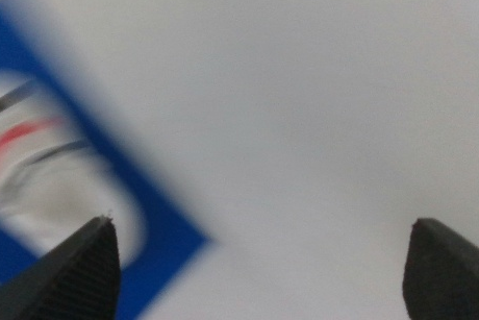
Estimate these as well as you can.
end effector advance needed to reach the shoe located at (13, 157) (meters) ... 0.14
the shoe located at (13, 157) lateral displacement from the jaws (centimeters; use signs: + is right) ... -13
